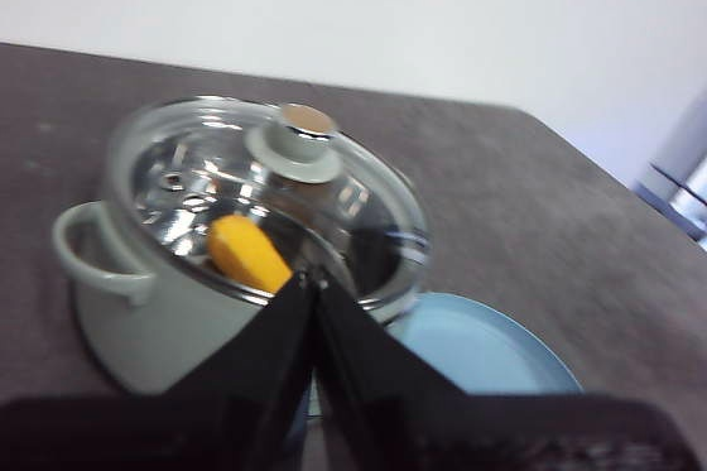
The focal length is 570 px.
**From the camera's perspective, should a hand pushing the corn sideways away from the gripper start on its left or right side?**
right

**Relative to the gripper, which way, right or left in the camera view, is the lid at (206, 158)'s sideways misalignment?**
left

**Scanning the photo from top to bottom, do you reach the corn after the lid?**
yes

